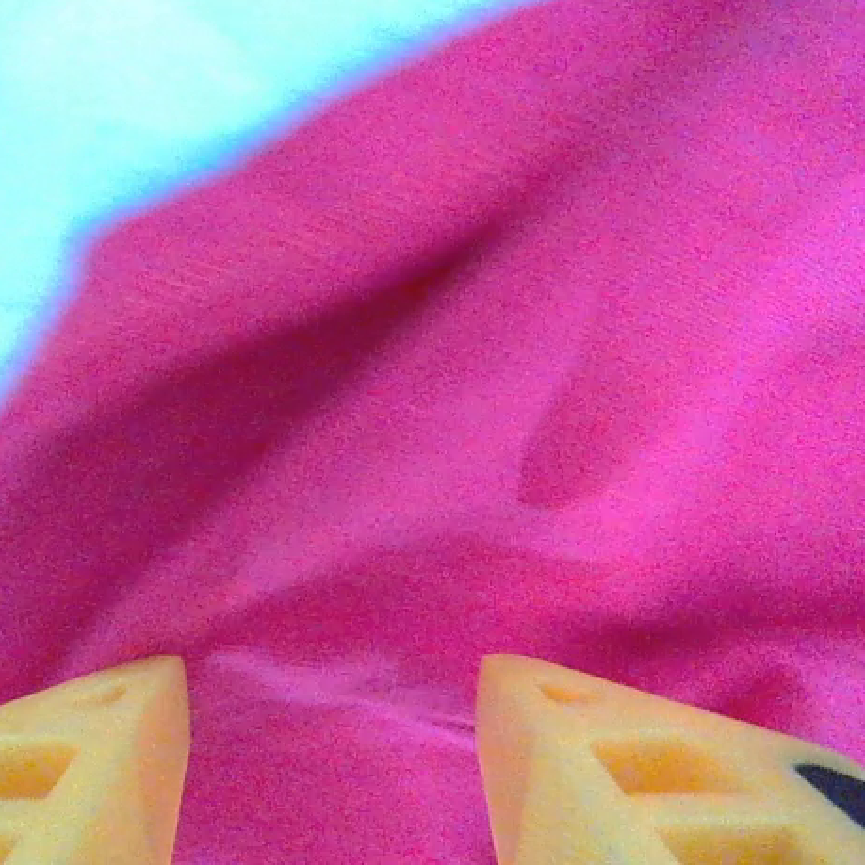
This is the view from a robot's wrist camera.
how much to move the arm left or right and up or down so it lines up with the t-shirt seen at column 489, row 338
2.3 cm to the right, then 3.5 cm up
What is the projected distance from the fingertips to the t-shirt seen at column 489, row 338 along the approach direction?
3.5 cm
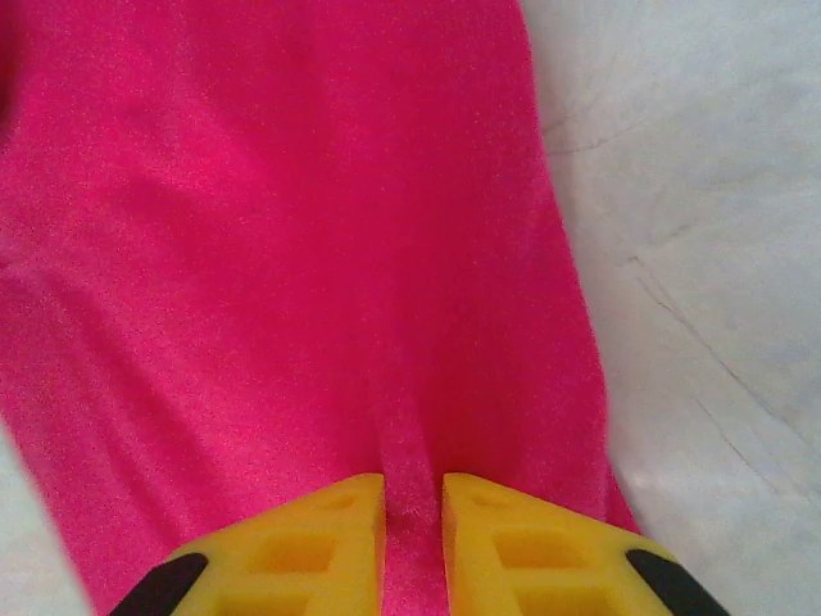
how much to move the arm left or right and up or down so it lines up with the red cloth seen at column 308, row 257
2.3 cm to the left, then 3.3 cm up
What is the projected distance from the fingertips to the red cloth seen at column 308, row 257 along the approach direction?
3.9 cm
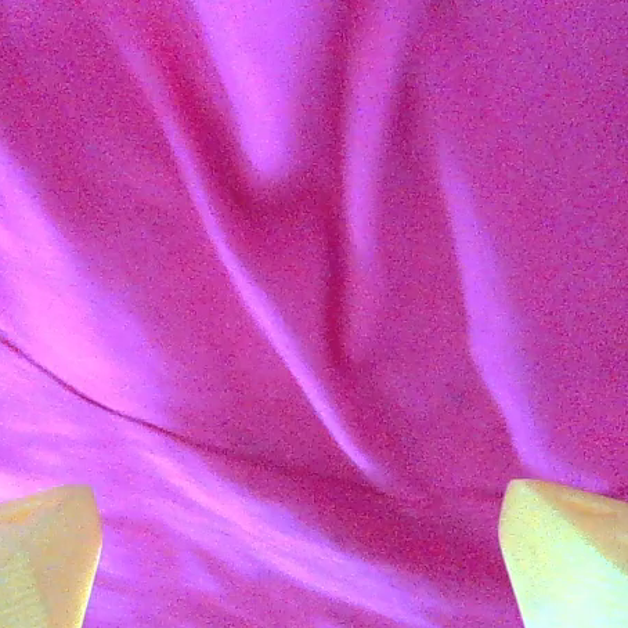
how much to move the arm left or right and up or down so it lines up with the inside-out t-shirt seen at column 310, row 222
0.3 cm to the right, then 3.8 cm up
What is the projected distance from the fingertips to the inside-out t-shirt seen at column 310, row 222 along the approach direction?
4.3 cm
